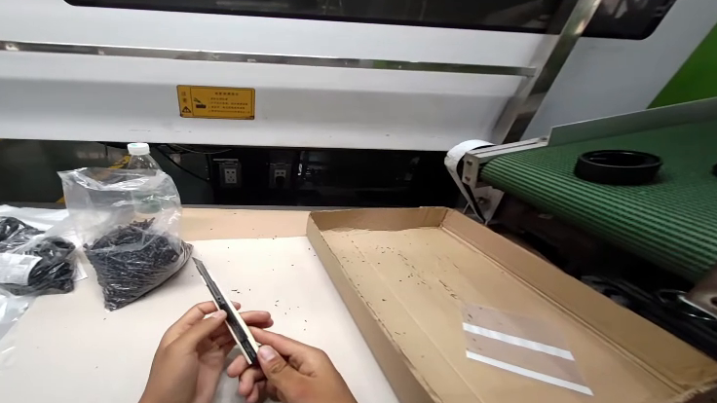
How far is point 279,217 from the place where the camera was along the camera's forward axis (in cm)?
67.4

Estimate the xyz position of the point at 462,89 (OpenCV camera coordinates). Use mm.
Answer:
(191, -291, 662)

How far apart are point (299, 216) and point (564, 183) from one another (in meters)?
0.456

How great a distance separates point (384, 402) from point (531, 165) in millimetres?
461

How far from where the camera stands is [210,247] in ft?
1.708

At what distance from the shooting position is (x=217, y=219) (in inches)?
24.57

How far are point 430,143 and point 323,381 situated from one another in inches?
25.63

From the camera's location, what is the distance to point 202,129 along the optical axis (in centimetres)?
57.6

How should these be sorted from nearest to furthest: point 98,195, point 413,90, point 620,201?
1. point 98,195
2. point 620,201
3. point 413,90

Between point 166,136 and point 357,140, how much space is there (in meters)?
0.411

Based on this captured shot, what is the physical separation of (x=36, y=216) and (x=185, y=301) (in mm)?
450

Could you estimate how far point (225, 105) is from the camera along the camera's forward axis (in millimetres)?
561

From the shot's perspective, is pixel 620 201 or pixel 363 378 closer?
pixel 363 378

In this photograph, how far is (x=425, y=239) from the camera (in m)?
0.685

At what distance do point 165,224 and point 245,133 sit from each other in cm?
31.7

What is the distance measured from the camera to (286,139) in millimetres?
645

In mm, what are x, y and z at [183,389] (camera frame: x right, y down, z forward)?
(-145, 208, 230)

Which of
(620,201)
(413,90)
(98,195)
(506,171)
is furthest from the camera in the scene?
(413,90)

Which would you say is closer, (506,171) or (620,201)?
(620,201)

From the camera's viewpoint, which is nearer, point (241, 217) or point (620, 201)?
point (620, 201)

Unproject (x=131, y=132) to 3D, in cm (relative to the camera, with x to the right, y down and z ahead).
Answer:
(-47.5, -19.5, 55.0)

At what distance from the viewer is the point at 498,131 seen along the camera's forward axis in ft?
2.455

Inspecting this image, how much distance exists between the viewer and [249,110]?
1.910ft
